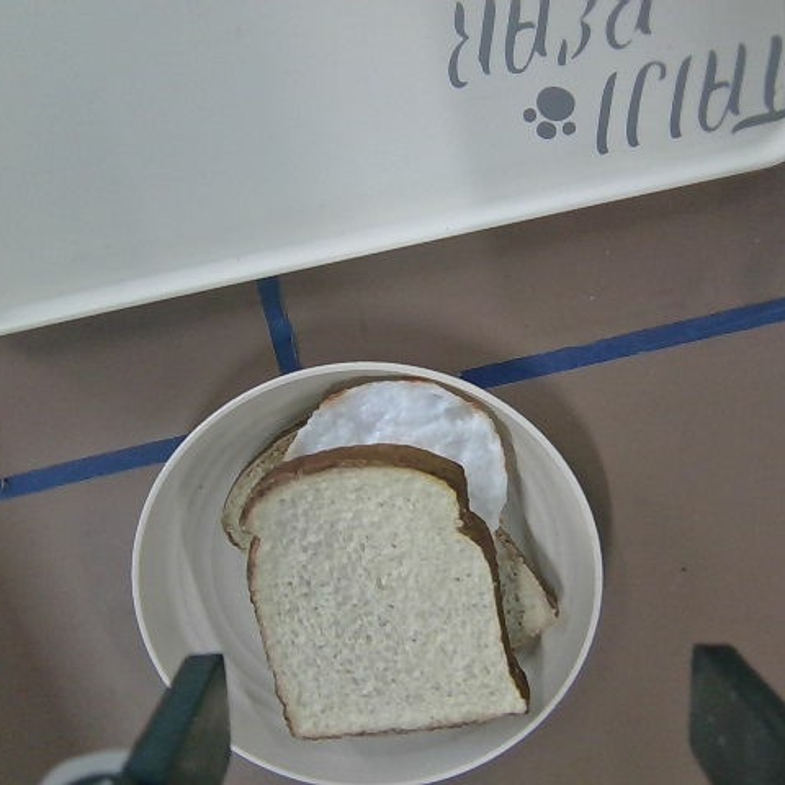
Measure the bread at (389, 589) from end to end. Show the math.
Actual size ≈ 10.2 cm
Opposite edges: (259, 622), (494, 564)
Size in the image = √((494 - 259)² + (622 - 564)²) = 242 px
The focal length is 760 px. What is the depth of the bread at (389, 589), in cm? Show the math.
Depth = focal length × actual size / size in the image = 760 × 10.2 / 242 = 32.0 cm
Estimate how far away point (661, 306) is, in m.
0.320
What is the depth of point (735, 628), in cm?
35.5
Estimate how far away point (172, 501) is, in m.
0.320
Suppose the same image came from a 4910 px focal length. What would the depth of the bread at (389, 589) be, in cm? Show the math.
Depth = focal length × actual size / size in the image = 4910 × 10.2 / 242 = 207.0 cm
